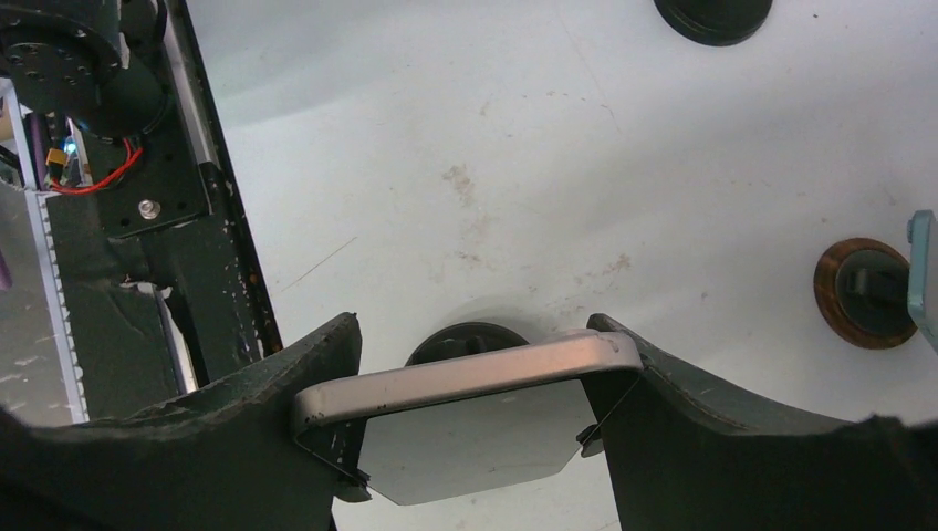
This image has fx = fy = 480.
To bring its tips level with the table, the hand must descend 21.0 centimeters.
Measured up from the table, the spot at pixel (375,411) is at 26.2 centimeters.
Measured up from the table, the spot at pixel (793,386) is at 0.0 centimeters.
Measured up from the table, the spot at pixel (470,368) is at 26.3 centimeters.
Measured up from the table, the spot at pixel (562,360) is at 26.5 centimeters.
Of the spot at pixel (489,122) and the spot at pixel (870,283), the spot at pixel (489,122) is lower.
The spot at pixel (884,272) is 1.8 centimeters above the table.
